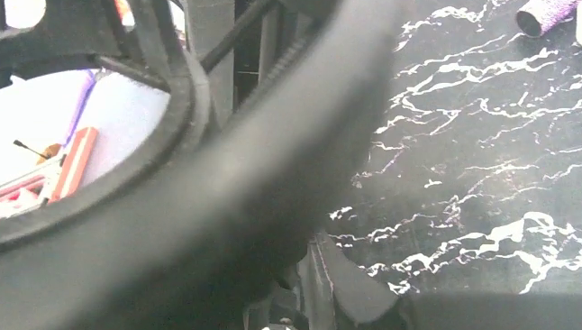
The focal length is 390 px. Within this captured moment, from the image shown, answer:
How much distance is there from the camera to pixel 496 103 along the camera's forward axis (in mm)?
412

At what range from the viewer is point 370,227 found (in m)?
0.398

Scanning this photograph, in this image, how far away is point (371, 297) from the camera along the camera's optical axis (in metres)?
0.079

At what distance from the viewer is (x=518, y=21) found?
0.438 meters

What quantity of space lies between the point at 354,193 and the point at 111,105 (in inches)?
26.14

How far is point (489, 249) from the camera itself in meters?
0.333

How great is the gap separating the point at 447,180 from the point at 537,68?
15.7cm

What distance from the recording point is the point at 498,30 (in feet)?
1.533

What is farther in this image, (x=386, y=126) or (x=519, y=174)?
(x=386, y=126)

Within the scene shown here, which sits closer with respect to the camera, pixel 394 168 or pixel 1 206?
pixel 394 168

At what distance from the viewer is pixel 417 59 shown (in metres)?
0.503

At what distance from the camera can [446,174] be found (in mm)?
392

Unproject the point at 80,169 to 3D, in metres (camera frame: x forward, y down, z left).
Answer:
(0.764, 0.008, 0.416)

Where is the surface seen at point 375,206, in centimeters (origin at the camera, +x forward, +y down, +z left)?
(41.0, 4.3, -8.8)

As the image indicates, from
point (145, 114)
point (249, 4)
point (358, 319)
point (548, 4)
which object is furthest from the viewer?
point (145, 114)

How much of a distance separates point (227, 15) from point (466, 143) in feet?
1.043

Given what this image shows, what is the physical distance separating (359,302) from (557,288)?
29.8 centimetres

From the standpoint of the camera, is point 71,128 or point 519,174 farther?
point 71,128

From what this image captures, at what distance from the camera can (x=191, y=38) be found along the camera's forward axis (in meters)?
0.164

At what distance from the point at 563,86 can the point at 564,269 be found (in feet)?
0.620

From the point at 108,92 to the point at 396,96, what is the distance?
71.5 cm

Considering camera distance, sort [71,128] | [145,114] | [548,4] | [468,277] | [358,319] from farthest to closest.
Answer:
[71,128] → [145,114] → [548,4] → [468,277] → [358,319]

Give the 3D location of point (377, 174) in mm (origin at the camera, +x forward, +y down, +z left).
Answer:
(432, 11, -95)
